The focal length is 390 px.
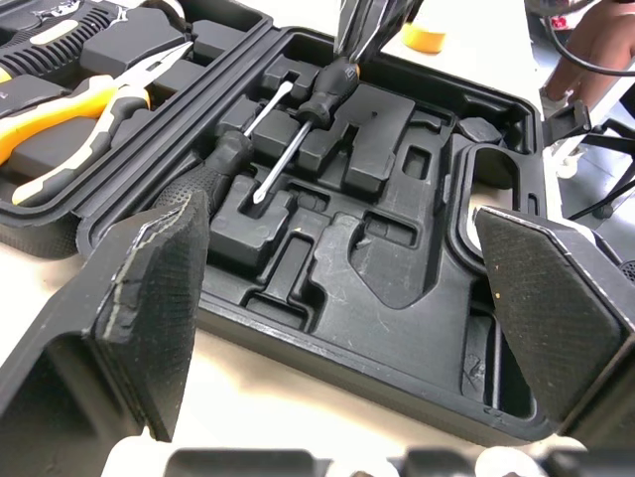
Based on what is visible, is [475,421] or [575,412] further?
[475,421]

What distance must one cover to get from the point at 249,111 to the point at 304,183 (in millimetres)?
53

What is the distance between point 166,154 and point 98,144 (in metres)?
0.030

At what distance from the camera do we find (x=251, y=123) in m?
0.220

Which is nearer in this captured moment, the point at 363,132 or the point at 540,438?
the point at 540,438

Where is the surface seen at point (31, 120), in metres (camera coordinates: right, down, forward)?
(-0.137, -0.056, 0.184)

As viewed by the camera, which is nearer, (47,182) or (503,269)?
(503,269)

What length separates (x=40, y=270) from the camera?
0.555 feet

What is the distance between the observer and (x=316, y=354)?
0.438 feet

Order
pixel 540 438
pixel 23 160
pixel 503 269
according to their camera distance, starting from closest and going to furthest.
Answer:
pixel 503 269 → pixel 540 438 → pixel 23 160

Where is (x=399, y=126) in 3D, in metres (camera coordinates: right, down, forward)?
(0.049, -0.067, 0.236)

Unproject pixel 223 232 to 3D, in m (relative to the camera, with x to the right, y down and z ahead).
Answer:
(-0.040, -0.002, 0.165)

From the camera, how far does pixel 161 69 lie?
22.6 cm

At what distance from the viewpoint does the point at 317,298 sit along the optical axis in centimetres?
16.1

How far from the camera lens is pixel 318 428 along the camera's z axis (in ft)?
0.470

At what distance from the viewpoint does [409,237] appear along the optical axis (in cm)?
20.2

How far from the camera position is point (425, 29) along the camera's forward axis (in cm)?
35.6

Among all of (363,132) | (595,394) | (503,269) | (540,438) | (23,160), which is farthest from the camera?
(363,132)

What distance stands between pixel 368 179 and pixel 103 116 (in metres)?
0.136

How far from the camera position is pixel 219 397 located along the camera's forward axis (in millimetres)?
146

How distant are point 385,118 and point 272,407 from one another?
176 millimetres

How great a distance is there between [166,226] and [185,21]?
255 mm

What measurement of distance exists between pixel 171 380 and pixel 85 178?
123 millimetres
